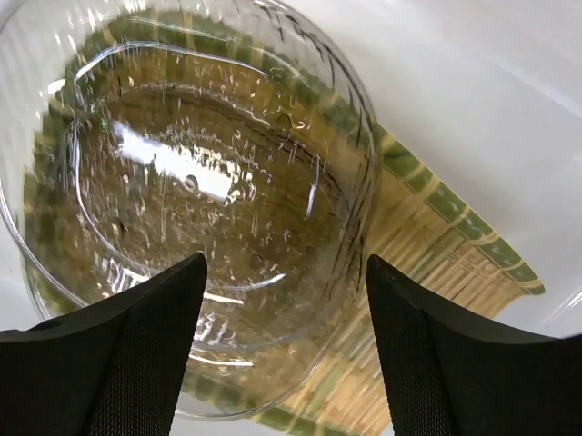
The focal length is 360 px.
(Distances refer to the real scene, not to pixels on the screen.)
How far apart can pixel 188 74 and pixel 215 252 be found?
0.079m

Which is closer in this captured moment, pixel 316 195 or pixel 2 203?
pixel 316 195

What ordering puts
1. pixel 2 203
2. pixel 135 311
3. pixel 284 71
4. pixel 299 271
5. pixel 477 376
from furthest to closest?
pixel 2 203, pixel 299 271, pixel 284 71, pixel 135 311, pixel 477 376

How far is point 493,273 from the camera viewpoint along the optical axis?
0.171 m

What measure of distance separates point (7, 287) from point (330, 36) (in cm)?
24.8

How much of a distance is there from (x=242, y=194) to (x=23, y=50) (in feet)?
0.432

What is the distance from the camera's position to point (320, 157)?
0.505ft

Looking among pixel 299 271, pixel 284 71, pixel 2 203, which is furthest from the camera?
pixel 2 203

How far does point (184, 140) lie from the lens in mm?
157

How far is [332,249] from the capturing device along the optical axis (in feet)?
0.539

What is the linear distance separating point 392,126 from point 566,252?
105mm

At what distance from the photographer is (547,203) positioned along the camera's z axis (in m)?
0.165

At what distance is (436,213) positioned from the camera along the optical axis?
0.163 metres

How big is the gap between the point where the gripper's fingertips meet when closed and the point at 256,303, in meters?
0.039

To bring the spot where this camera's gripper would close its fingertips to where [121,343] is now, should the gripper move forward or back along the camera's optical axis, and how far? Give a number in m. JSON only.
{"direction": "back", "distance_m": 0.071}

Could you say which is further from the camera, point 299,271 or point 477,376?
point 299,271

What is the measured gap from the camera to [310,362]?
0.182 meters

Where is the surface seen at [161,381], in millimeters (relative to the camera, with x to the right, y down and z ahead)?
(-39, 47, 100)

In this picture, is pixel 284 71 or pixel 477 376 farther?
pixel 284 71

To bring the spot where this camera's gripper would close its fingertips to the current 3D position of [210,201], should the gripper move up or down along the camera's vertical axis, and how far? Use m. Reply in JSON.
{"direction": "up", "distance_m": 0.026}

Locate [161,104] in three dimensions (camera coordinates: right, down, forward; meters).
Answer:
(-0.060, -0.048, 0.154)

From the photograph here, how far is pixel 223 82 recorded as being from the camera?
148 mm

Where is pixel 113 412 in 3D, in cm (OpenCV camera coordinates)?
(-4.0, 4.2, 7.6)

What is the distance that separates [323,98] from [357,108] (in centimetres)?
1.7

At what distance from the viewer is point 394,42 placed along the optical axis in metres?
0.151

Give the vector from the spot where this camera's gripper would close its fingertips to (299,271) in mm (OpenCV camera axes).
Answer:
(6, 7, 20)
